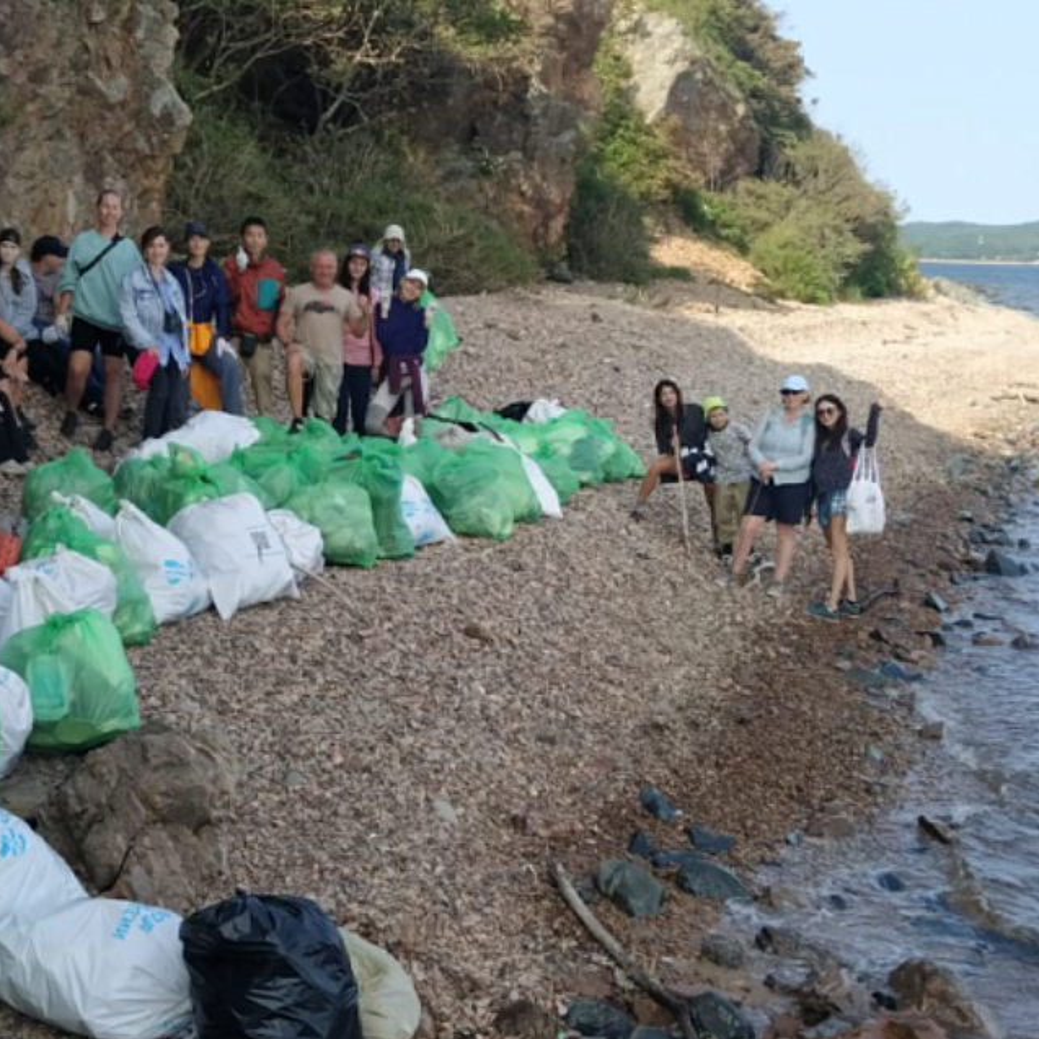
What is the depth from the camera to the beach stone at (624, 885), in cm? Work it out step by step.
Opposite edges: (600, 862), (660, 909)
True size across the view ≈ 28.9 cm
Apparent size = √((660 - 600)² + (909 - 862)²) = 76 px
Focal length ≈ 1540 px
Distance from the camera = focal length · true size / apparent size = 1540 · 28.9 / 76 = 585.6 cm
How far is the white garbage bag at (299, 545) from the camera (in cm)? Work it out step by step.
Opposite edges: (284, 508), (315, 574)
True size across the view ≈ 36.9 cm
Apparent size = √((315 - 284)² + (574 - 508)²) = 73 px
Distance from the camera = focal length · true size / apparent size = 1540 · 36.9 / 73 = 778.4 cm
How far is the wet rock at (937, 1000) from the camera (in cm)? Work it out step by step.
Opposite edges: (886, 979), (989, 1025)
True size across the view ≈ 40.1 cm
Apparent size = √((989 - 886)² + (1025 - 979)²) = 113 px
Distance from the camera = focal length · true size / apparent size = 1540 · 40.1 / 113 = 546.5 cm
